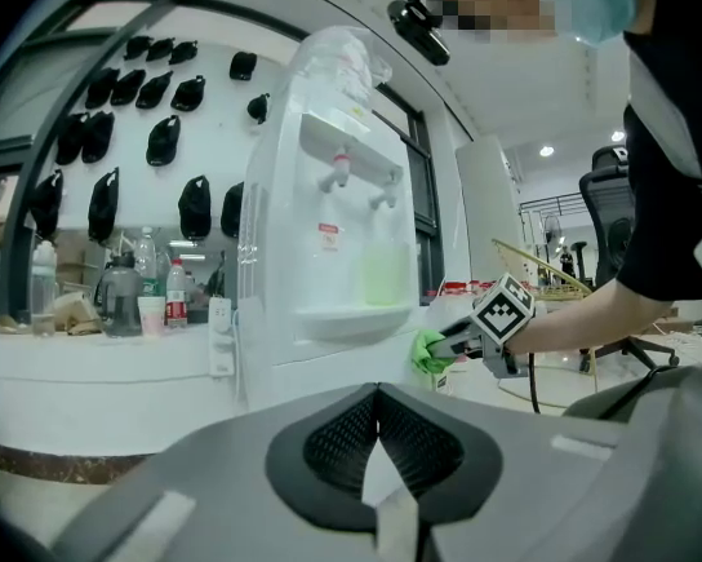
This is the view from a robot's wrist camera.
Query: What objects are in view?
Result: Water dispenser, black caps, bottles, cup, green cloth, grippers, office chair, person
Query: Work out which of the spot at pixel <533, 312> and the spot at pixel <465, 135> is closer to the camera.
Result: the spot at pixel <533, 312>
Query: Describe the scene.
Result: A white water dispenser stands in a bright indoor room, beside a ledge holding bottles and a cup, with black caps hanging above. On the right, a person in a face mask and dark top holds a gripper with a black-and-white marker against a green cloth near the dispenser. Another gripper's dark jaws are in the foreground, and an office chair is in the background.
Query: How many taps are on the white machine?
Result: Two
Query: What is the distance between the spot at pixel <511, 173> and the cloth seen at <423, 355>, measured point to point?
Result: 202.0 cm
Query: how far apart the dispenser seen at <338, 203> and the spot at pixel <438, 337>
Result: 30.5 cm
